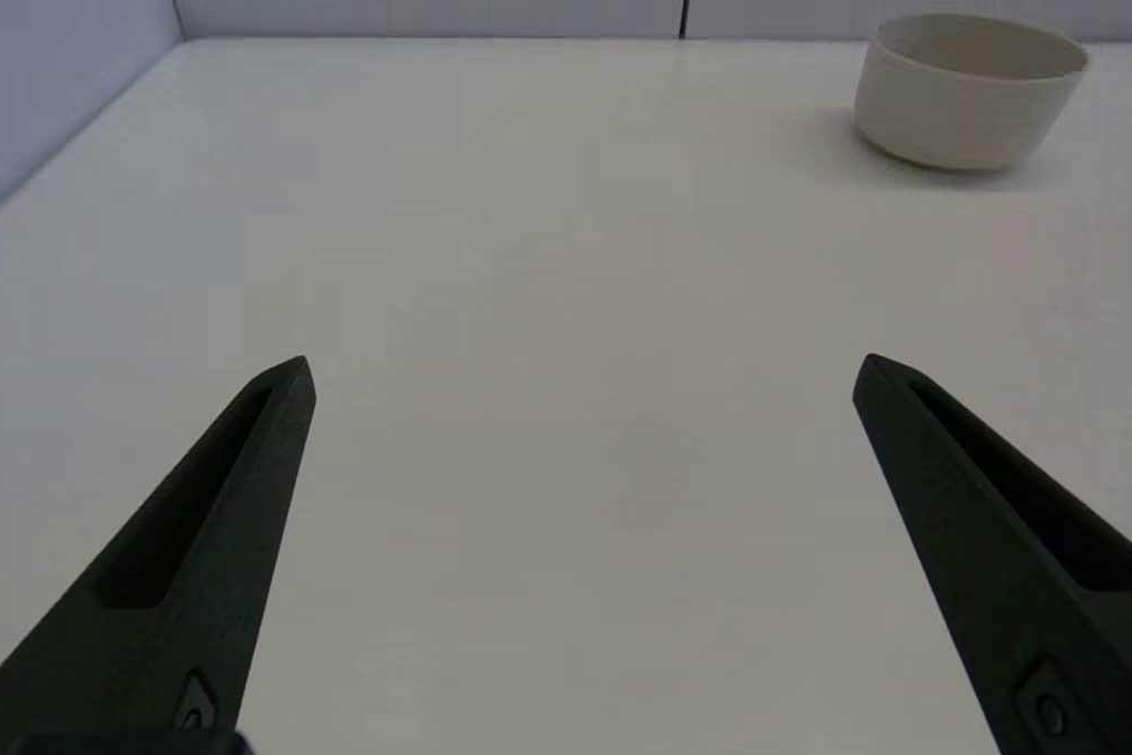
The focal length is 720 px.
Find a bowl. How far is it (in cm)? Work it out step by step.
Location: (969, 89)
Edges: (862, 68), (1058, 115)
Span in the image = sqrt((1058 - 862)^2 + (115 - 68)^2) = 202 px
Real span ≈ 10.5 cm
Distance from the camera = focal length * real span / span in the image = 720 * 10.5 / 202 = 37.4 cm
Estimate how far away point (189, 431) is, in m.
0.261
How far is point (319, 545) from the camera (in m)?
0.225
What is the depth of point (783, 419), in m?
0.265
